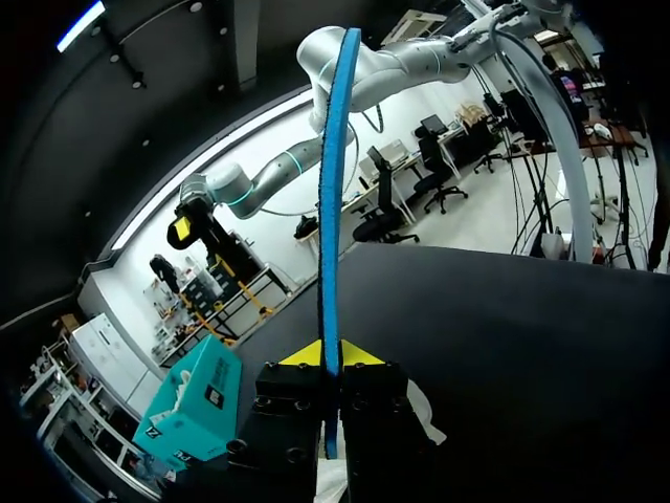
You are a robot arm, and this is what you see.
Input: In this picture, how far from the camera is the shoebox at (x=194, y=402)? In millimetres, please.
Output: 330 millimetres or so.
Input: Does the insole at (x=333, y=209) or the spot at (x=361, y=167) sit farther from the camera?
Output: the spot at (x=361, y=167)
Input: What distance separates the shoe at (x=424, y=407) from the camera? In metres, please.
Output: That's 0.169 metres.
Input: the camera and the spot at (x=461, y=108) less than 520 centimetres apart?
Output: yes
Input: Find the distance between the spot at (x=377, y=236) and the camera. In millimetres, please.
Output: I'd estimate 2377 millimetres.
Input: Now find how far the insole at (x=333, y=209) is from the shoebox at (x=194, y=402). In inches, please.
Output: Roughly 20.3 inches.
